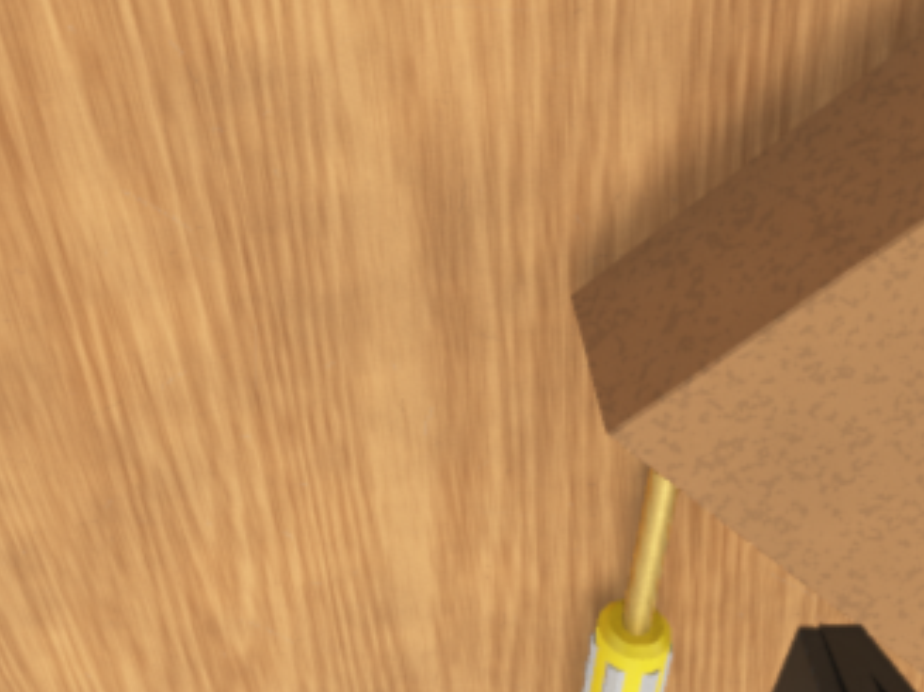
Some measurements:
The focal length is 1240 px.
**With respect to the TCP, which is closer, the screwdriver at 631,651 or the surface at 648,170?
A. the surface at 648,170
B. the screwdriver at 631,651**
A.

